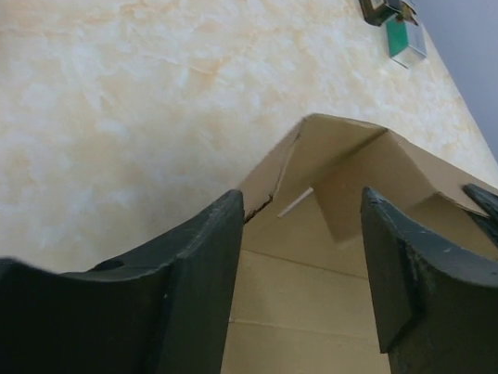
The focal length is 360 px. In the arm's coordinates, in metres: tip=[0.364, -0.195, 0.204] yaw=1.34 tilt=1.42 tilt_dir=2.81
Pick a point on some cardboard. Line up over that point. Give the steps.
Cardboard: at (300, 318)
Going straight down, the gripper lands at: (165, 273)
Error right in the image ≈ 0.125 m
Error up in the image ≈ -0.026 m
Image right, in the arm's axes = (cos(yaw), sin(yaw)) = (cos(1.34), sin(1.34)) = (0.229, 0.973)
Image up, in the arm's axes = (-sin(yaw), cos(yaw)) = (-0.973, 0.229)
Move = error right * image right + error up * image up = 0.125 * (0.229, 0.973) + (-0.026) * (-0.973, 0.229) = (0.054, 0.116) m
New position = tip + move = (0.364, -0.195) + (0.054, 0.116) = (0.418, -0.079) m
Distance to move = sqrt(0.054^2 + 0.116^2) = 0.128 m
Lined up before the move (within 0.02 m)? 0.128 >= 0.02, so no
